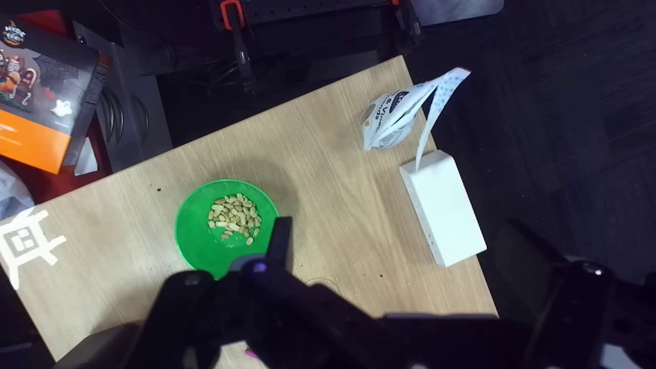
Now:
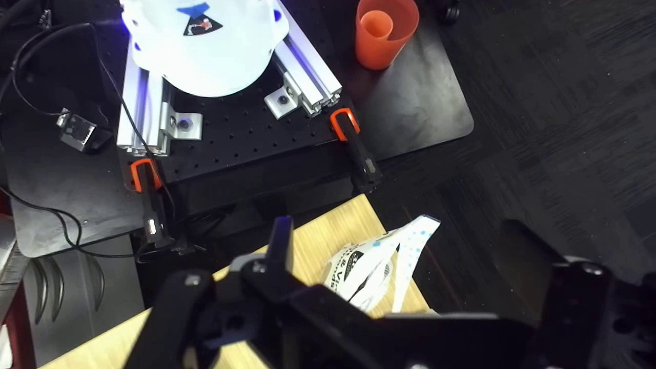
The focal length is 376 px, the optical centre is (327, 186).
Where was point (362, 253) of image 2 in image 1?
[407, 92]
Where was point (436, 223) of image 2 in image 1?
[468, 72]
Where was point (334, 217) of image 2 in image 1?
[376, 71]
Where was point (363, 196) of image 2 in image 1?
[401, 56]
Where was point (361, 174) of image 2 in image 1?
[405, 36]
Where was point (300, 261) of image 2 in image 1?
[345, 103]
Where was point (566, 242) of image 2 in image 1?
[545, 134]
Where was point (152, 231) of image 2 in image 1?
[243, 62]
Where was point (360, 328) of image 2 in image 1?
on the gripper
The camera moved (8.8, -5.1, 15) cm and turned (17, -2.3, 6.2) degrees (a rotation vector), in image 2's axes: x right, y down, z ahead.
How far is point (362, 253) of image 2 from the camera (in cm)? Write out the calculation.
Same point in image 1: (407, 92)
Lens distortion: small
With the camera's turn undone = (407, 92) rotated by (-17, 2.3, -6.2) degrees = (416, 196)
Parallax in y = 196 - 253 = -57 px
Pixels from centre = 196 - 186 = 10 px
Depth = (focal length × move down - pixels from centre × move ahead) / parallax = (376 × (-5.1) - 10 × 15) / (-57) = (-1917.6 - 150) / (-57) = -2067.6 / (-57) = 36.3 cm
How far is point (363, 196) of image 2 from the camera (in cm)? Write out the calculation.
Same point in image 1: (401, 56)
Lens distortion: small
With the camera's turn undone = (401, 56) rotated by (-17, 2.3, -6.2) degrees = (404, 164)
Parallax in x = 404 - 363 = 41 px
Pixels from centre = 404 - 327 = 77 px
Depth = (focal length × move right - pixels from centre × move ahead) / parallax = (376 × 8.8 - 77 × 15) / 41 = (3308.8 - 1155) / 41 = 2153.8 / 41 = 52.5 cm
